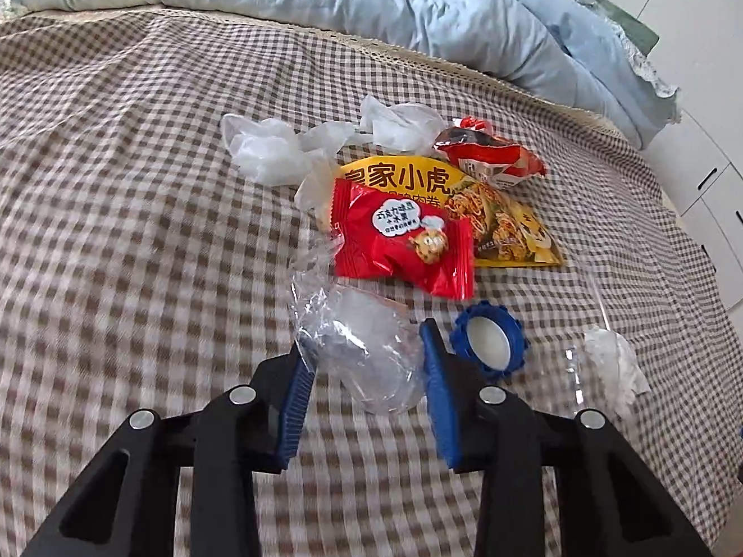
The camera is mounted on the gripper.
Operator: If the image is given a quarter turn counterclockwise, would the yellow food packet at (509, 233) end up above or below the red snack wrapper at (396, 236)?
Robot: Above.
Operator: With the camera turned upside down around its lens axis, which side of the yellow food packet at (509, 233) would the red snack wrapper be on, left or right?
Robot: Right.
